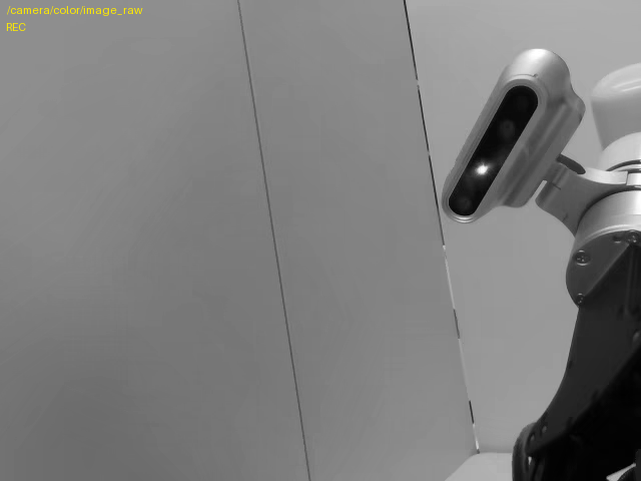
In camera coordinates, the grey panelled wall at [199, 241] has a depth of 59.1 centimetres.
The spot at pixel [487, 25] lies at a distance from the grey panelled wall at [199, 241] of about 58.9 centimetres.
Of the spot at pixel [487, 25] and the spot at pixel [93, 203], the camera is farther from the spot at pixel [487, 25].
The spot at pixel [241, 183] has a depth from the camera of 64.6 centimetres.
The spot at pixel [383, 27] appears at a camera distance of 92.4 centimetres.
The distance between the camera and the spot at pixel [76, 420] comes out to 47.2 centimetres.
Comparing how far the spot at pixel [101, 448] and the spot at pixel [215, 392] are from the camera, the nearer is the spot at pixel [101, 448].
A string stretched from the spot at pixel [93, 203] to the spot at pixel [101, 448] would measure 19.6 centimetres.
